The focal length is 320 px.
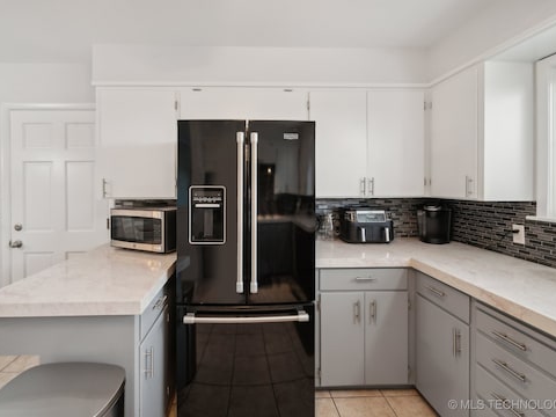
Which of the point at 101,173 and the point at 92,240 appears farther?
the point at 92,240

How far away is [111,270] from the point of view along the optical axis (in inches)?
65.0

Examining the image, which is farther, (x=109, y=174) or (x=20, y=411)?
(x=109, y=174)

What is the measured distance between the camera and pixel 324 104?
8.08 ft

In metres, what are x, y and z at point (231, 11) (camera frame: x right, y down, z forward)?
(-0.29, -1.19, 1.93)

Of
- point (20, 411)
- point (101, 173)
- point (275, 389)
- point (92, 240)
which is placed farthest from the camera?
point (92, 240)

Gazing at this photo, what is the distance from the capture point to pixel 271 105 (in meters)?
2.41

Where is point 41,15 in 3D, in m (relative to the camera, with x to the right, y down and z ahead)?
(-1.46, -1.19, 1.88)

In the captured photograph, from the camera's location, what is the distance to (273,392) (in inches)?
71.4

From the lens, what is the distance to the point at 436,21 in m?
2.16

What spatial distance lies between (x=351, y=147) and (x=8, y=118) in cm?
287

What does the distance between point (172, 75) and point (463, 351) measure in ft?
8.24

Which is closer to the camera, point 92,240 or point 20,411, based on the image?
point 20,411

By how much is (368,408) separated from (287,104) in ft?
6.90

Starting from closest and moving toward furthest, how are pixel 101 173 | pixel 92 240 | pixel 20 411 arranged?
pixel 20 411
pixel 101 173
pixel 92 240

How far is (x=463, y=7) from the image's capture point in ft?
6.55

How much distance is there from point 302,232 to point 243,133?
636 mm

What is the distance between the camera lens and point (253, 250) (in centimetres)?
177

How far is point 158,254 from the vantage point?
203cm

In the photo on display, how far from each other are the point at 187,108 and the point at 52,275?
1416 mm

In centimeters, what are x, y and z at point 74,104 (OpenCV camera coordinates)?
(-173, -88, 261)

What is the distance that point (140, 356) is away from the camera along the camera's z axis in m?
1.32

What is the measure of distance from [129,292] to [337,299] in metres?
1.30
